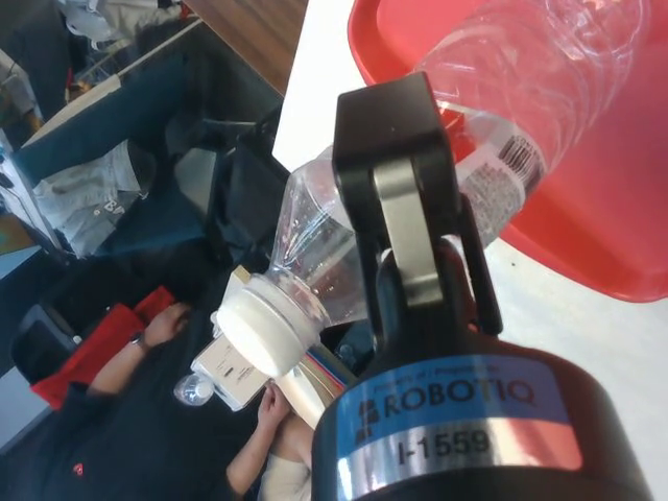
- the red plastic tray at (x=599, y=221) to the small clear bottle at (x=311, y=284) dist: 25.3 centimeters.
